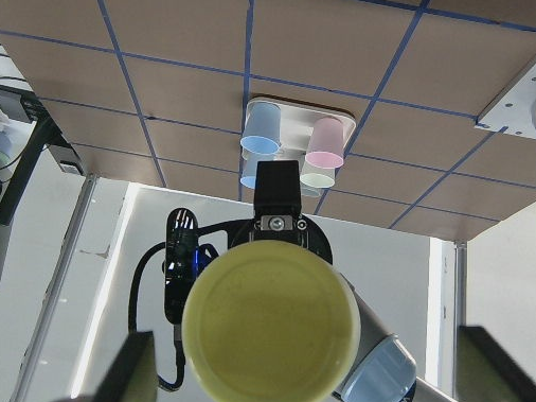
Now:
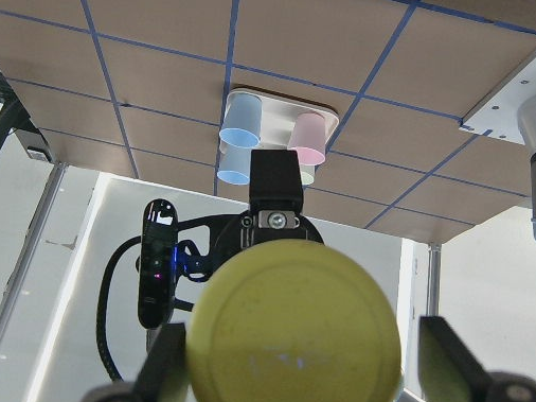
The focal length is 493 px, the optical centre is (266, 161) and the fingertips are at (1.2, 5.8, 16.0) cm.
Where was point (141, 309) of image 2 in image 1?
[167, 308]
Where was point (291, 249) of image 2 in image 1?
[269, 248]
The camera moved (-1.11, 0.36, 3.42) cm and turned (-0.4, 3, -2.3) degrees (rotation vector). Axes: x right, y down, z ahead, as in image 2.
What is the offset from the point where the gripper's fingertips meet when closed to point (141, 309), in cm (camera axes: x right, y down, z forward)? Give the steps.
Same point in image 1: (167, 308)
Lens distortion: small
Without the rotation = (167, 308) rotated by (0.4, -3, 2.3) degrees = (134, 301)
Shift in y = 301 - 309 = -8 px, too small to triangulate
Estimated depth ≈ 36.0 cm
Right of the camera = (x - centre x) · depth / focal length = (141 - 266) · 36.0 / 493 = -9.1 cm
Down from the camera = (y - centre y) · depth / focal length = (309 - 161) · 36.0 / 493 = 10.8 cm
From the fingertips = (right, down, depth) - fingertips = (-9.1, 10.8, 36.0) - (1.2, 5.8, 16.0) = (-10.3, 5.0, 20.0) cm
Between the fingers? no
